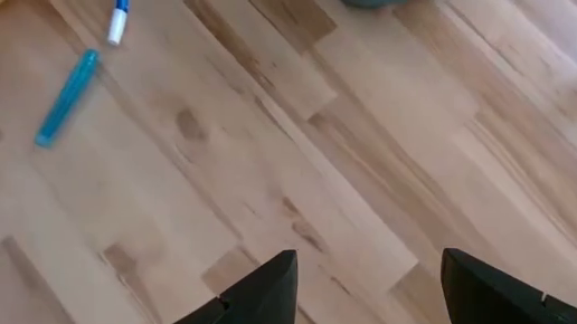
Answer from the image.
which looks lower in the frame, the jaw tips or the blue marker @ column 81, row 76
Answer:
In the frame, the jaw tips appear lower than the blue marker @ column 81, row 76.
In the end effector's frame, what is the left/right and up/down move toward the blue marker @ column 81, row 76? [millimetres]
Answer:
Shift 223 mm left and 48 mm up.
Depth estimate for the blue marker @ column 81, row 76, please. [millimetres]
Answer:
It's 293 mm away.
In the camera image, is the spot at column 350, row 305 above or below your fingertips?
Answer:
The spot at column 350, row 305 appears below the fingertips in the camera image.
